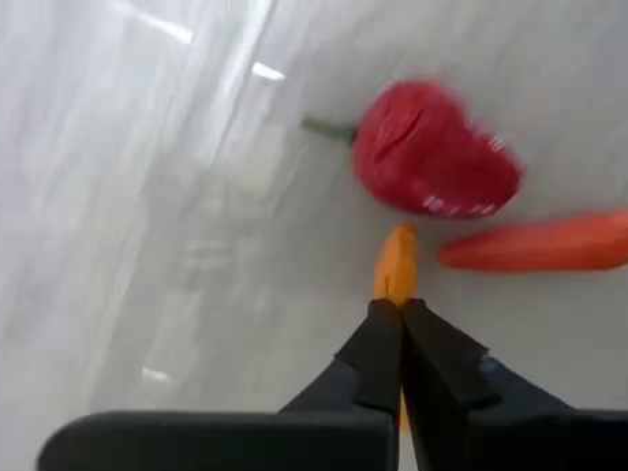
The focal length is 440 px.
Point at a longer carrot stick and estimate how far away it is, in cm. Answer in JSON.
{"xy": [550, 239], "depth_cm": 11.0}
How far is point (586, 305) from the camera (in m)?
0.128
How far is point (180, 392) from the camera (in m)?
0.126
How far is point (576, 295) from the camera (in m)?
0.127
